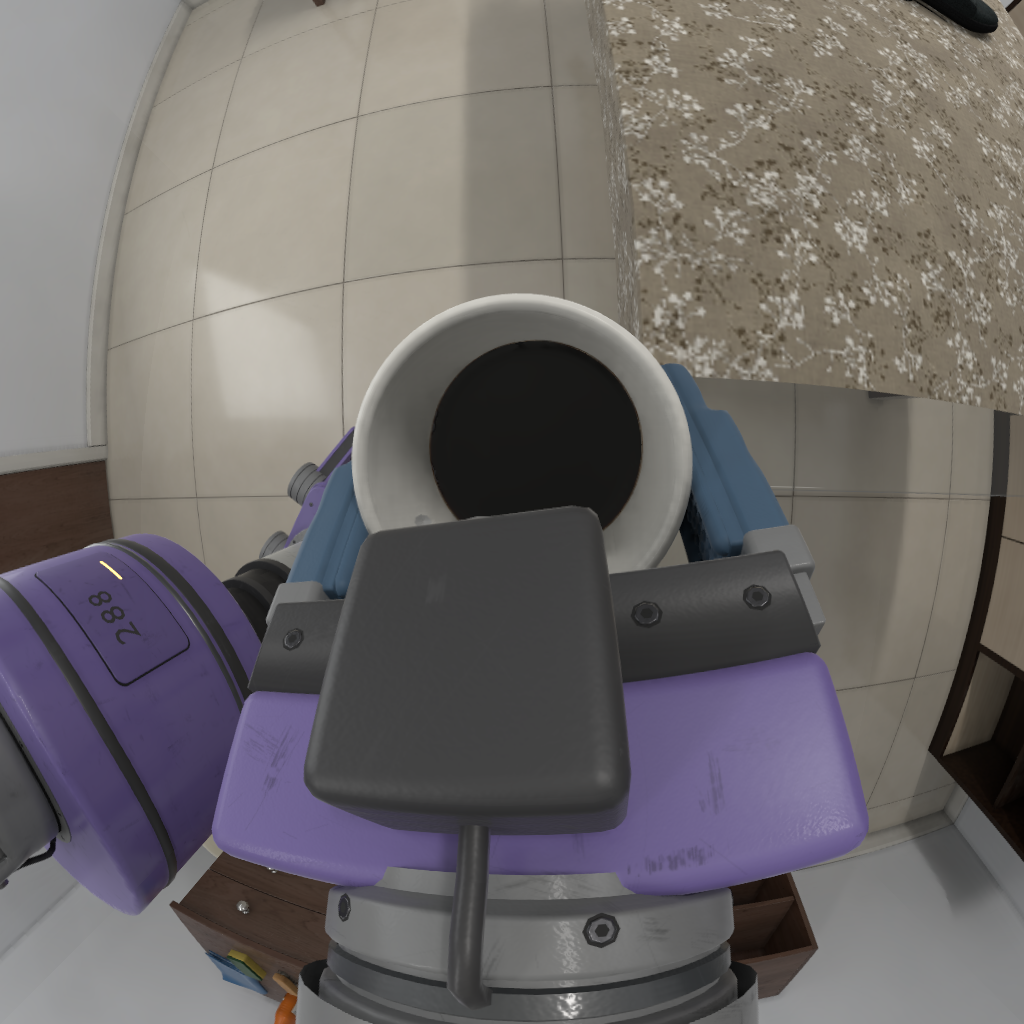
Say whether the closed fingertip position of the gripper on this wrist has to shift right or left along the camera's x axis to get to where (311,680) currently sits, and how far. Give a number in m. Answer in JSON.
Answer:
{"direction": "left", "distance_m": 0.039}

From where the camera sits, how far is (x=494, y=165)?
3.429 ft

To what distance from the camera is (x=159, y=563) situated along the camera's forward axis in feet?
1.216

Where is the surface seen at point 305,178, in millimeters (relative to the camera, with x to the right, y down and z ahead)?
(-640, -1034, 1113)

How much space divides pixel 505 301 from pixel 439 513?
0.244 feet

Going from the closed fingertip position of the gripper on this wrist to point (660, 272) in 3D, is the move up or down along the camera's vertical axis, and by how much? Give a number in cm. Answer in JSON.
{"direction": "up", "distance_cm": 18.2}

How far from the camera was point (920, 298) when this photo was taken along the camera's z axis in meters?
0.327

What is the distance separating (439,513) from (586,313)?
3.16 inches

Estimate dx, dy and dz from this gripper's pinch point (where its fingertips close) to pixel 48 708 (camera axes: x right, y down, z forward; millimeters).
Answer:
(-317, 163, 32)

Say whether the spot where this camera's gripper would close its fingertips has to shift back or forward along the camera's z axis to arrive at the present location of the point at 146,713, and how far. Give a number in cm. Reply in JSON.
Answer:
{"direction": "forward", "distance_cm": 10.9}

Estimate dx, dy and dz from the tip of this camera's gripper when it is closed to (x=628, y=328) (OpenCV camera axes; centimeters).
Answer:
(11.8, -16.5, 31.3)

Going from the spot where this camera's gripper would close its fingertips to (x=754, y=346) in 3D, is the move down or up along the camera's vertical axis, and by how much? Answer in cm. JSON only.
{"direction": "up", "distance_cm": 11.8}

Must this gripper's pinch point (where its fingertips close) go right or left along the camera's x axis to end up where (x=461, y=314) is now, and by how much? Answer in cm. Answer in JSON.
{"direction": "left", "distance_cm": 1.7}

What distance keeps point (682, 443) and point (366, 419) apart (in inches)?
2.84

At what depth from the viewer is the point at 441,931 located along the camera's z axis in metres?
0.035

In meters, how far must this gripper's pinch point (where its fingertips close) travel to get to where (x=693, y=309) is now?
0.305

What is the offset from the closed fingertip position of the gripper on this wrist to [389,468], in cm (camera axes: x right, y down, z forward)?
(-3.9, 1.9, -3.1)

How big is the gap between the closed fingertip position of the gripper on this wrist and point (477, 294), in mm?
1099

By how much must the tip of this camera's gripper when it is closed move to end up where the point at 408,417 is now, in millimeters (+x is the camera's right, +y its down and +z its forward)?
(-35, 4, -24)

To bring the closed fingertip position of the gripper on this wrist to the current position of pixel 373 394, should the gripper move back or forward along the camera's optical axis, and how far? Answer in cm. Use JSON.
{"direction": "back", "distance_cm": 5.1}
